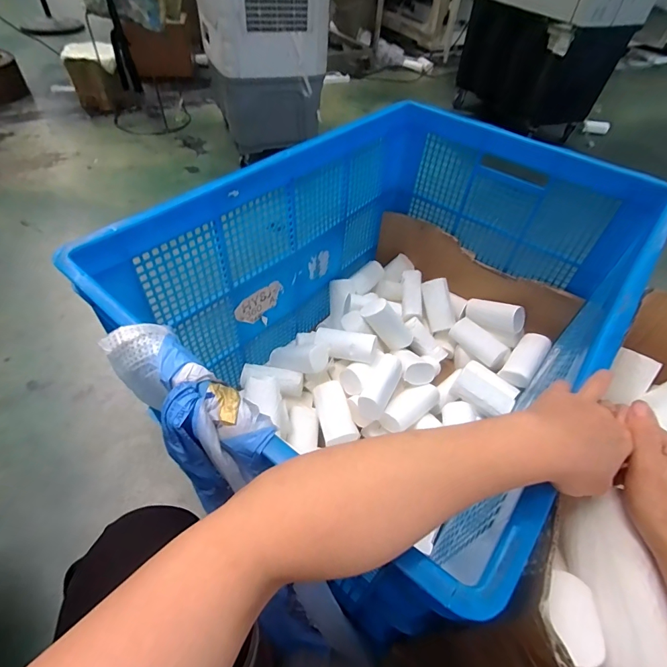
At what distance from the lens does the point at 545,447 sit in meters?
0.270

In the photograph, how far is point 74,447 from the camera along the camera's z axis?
767 millimetres

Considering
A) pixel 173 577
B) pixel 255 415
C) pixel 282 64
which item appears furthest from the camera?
pixel 282 64

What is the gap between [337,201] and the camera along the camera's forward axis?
829 mm

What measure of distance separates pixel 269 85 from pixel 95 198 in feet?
2.458

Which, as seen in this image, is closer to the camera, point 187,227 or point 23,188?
point 187,227

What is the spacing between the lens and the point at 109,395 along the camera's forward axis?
2.830 feet

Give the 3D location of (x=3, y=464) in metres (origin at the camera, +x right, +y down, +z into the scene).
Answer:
(-0.645, 0.256, 0.745)

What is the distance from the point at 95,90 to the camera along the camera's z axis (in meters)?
1.888

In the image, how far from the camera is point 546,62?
1.724 metres

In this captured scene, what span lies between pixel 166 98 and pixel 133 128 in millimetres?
258

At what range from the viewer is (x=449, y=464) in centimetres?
25.1

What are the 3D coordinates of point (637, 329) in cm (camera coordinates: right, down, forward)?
(41.8, -0.4, 54.2)

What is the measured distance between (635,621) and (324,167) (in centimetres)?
74.0

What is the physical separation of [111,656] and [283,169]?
0.647 metres

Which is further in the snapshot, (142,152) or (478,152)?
(142,152)

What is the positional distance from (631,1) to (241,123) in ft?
5.224

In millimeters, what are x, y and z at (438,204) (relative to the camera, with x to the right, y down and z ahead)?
(252, -308, 948)

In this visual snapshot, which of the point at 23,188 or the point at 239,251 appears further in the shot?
the point at 23,188

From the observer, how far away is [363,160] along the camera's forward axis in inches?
33.00

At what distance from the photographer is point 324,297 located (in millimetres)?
960

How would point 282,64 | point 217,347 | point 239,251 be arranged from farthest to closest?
point 282,64 → point 217,347 → point 239,251

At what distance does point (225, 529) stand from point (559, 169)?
833mm
